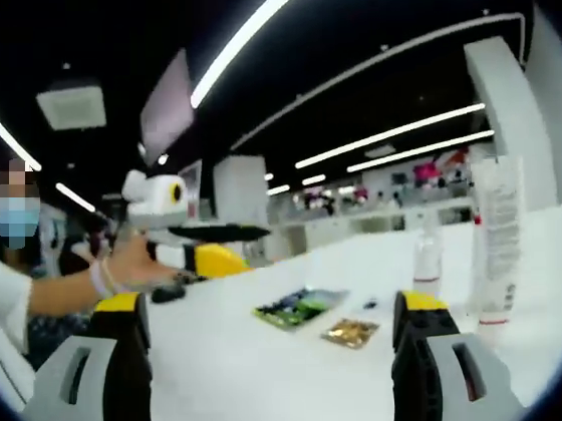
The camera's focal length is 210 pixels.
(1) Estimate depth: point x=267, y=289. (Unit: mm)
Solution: 491 mm
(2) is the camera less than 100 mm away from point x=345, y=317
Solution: no
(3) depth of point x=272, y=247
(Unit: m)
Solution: 3.594 m
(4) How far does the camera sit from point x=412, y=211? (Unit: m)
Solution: 2.043 m
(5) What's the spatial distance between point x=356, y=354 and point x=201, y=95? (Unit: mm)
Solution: 2859 mm
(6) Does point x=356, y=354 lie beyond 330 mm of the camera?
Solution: no
